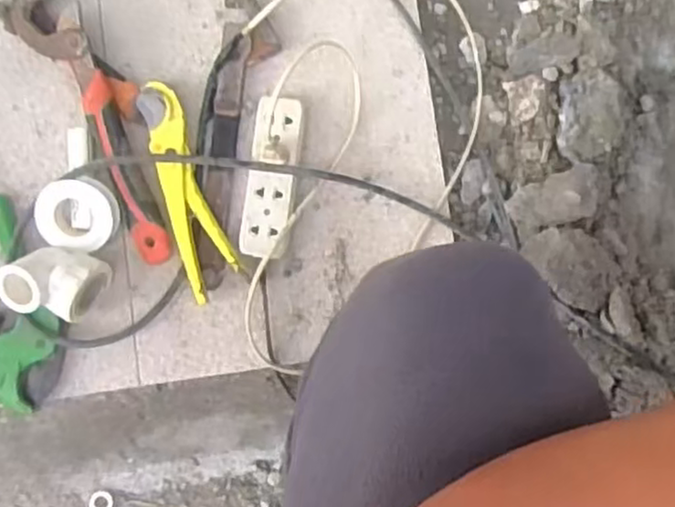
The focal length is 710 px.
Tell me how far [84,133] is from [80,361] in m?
0.20

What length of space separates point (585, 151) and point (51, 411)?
1.756ft

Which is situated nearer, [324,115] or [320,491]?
[320,491]

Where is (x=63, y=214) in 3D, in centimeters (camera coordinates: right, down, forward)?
(-24.0, -3.6, 64.3)

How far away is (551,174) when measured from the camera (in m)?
0.64

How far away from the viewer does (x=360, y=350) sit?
1.185 feet

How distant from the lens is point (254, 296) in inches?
25.13

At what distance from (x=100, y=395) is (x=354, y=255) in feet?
0.86

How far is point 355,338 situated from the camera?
0.36 m

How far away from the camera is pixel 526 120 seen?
2.144 ft

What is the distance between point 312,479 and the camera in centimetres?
36.6

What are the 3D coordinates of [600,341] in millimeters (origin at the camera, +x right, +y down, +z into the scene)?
(232, 76, 609)

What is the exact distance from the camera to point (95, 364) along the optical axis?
2.152ft

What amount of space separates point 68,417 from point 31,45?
341 millimetres

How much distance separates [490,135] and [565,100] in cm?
7.6

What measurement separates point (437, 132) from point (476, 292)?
32.6cm

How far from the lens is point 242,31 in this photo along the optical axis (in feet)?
2.11

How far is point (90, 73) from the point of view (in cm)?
65.0

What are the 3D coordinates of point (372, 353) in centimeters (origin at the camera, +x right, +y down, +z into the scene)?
(1.9, 4.9, 35.8)
